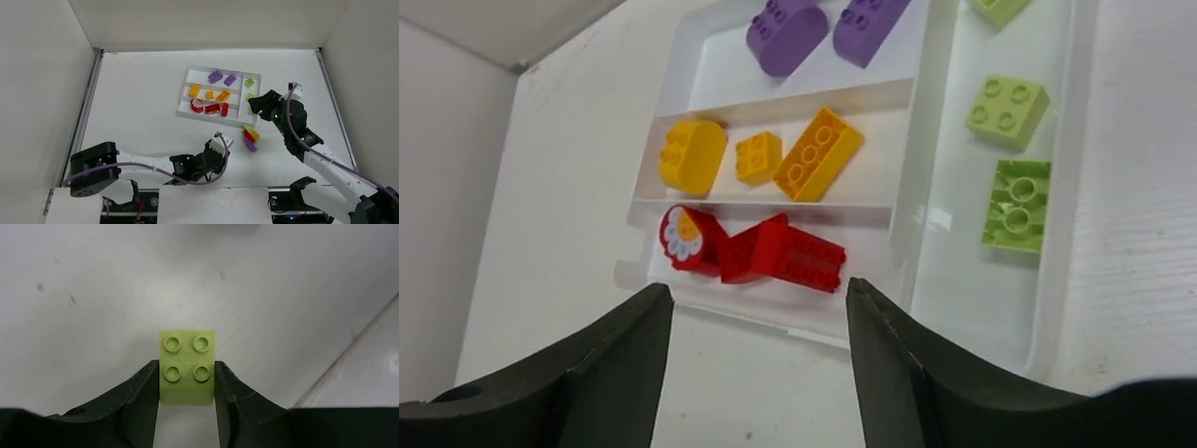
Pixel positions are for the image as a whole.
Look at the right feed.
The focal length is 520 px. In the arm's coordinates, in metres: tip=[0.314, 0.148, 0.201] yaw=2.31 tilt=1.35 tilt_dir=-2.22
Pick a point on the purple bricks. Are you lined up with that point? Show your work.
Purple bricks: pixel (788, 29)
Where the gripper would land if lowered straight down: (982, 361)
Gap right in the image ≈ -0.086 m
Gap up in the image ≈ 0.245 m
Image right, in the arm's axes = (cos(yaw), sin(yaw)) = (cos(2.31), sin(2.31)) = (-0.674, 0.739)
Image up, in the arm's axes = (-sin(yaw), cos(yaw)) = (-0.739, -0.674)
Move = gap right × image right + gap up × image up = -0.086 × (-0.674, 0.739) + 0.245 × (-0.739, -0.674) = (-0.123, -0.229) m
Goal = tip + move = (0.314, 0.148) + (-0.123, -0.229) = (0.191, -0.081) m
Length of the move = √((-0.123)² + (-0.229)²) = 0.260 m
Lined up (within 0.02 m)? 0.260 ≥ 0.02, so no
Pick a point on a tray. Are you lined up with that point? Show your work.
Tray: pixel (973, 286)
Where the gripper would land if lowered straight down: (982, 361)
Gap right in the image ≈ 0.003 m
Gap up in the image ≈ 0.039 m
Image right, in the arm's axes = (cos(yaw), sin(yaw)) = (cos(2.31), sin(2.31)) = (-0.674, 0.739)
Image up, in the arm's axes = (-sin(yaw), cos(yaw)) = (-0.739, -0.674)
Move = gap right × image right + gap up × image up = 0.003 × (-0.674, 0.739) + 0.039 × (-0.739, -0.674) = (-0.031, -0.024) m
Goal = tip + move = (0.314, 0.148) + (-0.031, -0.024) = (0.283, 0.124) m
Length of the move = √((-0.031)² + (-0.024)²) = 0.039 m
Lined up (within 0.02 m)? 0.039 ≥ 0.02, so no
